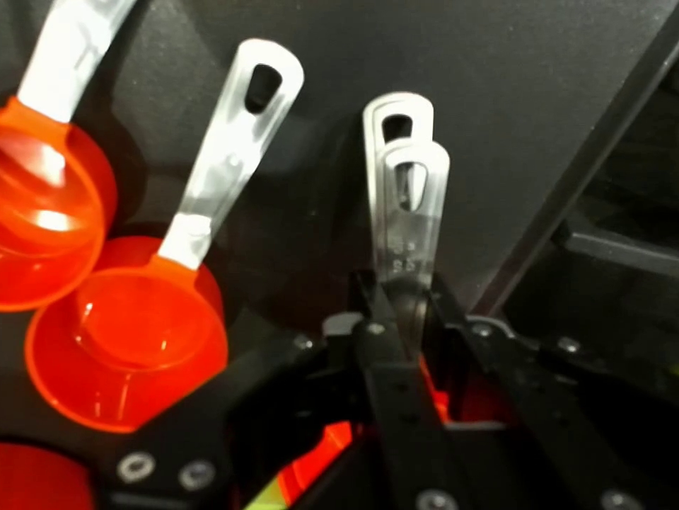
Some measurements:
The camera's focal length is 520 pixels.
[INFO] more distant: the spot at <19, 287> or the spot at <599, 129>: the spot at <599, 129>
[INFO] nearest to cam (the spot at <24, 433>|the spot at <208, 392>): the spot at <208, 392>
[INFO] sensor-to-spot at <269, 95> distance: 15.7 cm
